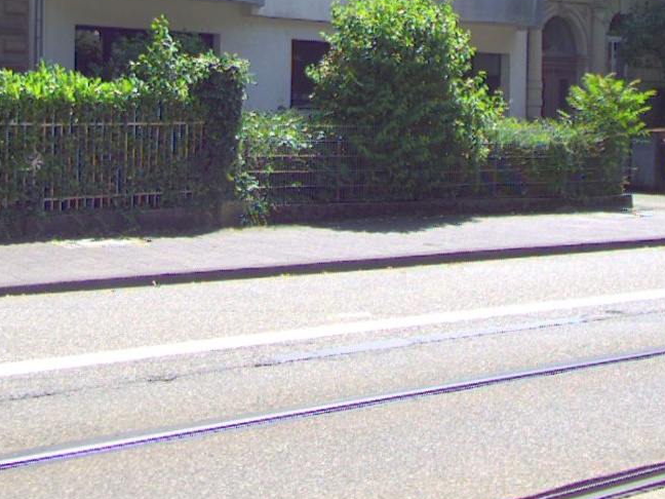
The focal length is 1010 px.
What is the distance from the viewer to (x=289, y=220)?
12.8m

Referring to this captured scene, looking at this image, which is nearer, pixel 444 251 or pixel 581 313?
pixel 581 313

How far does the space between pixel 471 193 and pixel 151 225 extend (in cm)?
628

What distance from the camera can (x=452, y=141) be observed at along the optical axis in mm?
15989

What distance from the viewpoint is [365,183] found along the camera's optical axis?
1496cm

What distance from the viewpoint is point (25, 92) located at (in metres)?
11.1

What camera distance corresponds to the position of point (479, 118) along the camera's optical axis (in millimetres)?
16911

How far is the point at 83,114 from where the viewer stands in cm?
1175

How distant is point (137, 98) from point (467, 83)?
20.1 feet

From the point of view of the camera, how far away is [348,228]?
12310mm

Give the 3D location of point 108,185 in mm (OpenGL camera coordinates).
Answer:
(-2708, 717, -12018)

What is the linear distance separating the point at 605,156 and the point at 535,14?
7.12 m

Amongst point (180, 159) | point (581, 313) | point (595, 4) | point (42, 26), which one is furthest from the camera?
point (595, 4)

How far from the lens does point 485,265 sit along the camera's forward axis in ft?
33.8

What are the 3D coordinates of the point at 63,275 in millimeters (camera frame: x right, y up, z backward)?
(-2351, -239, -8700)

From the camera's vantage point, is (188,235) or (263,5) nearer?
(188,235)

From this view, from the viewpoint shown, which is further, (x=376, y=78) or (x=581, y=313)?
(x=376, y=78)

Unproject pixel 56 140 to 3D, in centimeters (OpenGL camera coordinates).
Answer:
(-322, 120, -1148)

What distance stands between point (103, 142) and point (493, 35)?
1493 cm

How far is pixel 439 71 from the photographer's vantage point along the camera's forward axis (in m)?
15.5

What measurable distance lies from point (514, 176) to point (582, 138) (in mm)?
1804

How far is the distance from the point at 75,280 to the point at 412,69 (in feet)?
25.6

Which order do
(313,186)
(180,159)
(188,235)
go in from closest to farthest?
(188,235) → (180,159) → (313,186)
